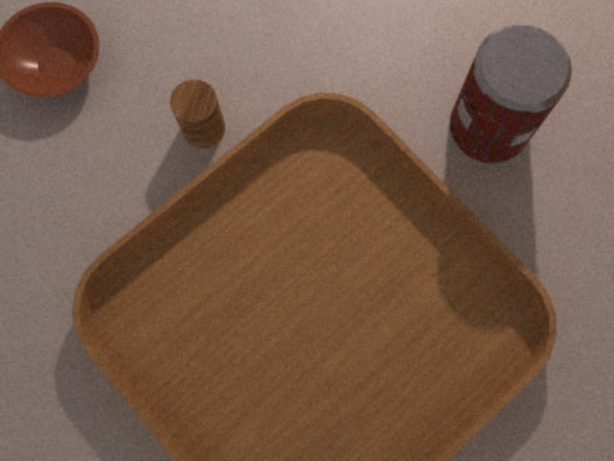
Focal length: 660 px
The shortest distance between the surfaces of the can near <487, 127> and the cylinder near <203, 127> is 0.21 m.
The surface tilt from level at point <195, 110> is 0°.
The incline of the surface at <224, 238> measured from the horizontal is 0°.
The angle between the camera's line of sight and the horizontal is 73°.
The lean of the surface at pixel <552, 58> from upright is 90°.
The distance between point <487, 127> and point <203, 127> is 0.24 m.
